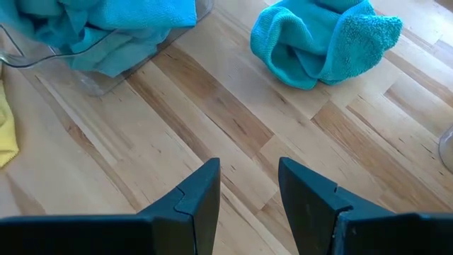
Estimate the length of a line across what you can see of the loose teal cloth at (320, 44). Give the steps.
True span ≈ 15.2 cm
Edges: (250, 44), (395, 44)
Apparent span = 395 − 250 = 145 px
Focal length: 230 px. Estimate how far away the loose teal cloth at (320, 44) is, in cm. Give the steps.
Distance from the camera = focal length × true span ÷ apparent span = 230 × 15.2 ÷ 145 = 24.1 cm
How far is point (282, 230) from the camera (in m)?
0.26
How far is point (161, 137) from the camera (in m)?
0.30
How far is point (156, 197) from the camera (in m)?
0.28
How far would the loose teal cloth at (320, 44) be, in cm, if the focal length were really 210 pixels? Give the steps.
Distance from the camera = focal length × true span ÷ apparent span = 210 × 15.2 ÷ 145 = 22.0 cm
